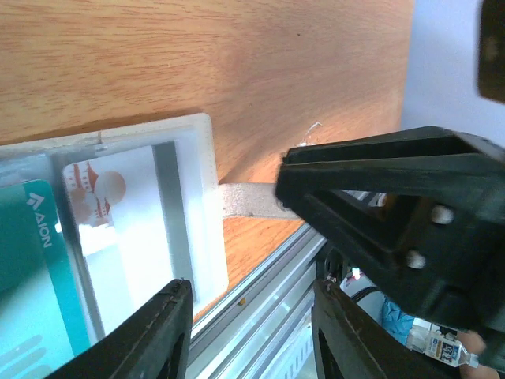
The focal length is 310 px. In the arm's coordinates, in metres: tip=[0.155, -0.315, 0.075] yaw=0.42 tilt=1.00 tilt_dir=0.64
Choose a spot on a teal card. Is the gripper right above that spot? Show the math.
Teal card: at (43, 325)
Where the gripper would land: (135, 248)
Gap right in the picture ≈ -0.037 m
Gap up in the picture ≈ -0.013 m
Picture right, in the arm's axes = (cos(yaw), sin(yaw)) = (cos(0.42), sin(0.42)) = (0.913, 0.408)
Picture up, in the arm's axes = (-sin(yaw), cos(yaw)) = (-0.408, 0.913)
Move = gap right * picture right + gap up * picture up = -0.037 * (0.913, 0.408) + (-0.013) * (-0.408, 0.913) = (-0.028, -0.027) m
New position = tip + move = (0.155, -0.315) + (-0.028, -0.027) = (0.127, -0.342) m
Distance to move = sqrt((-0.028)^2 + (-0.027)^2) = 0.039 m
Lined up (within 0.02 m)? 0.039 >= 0.02, so no
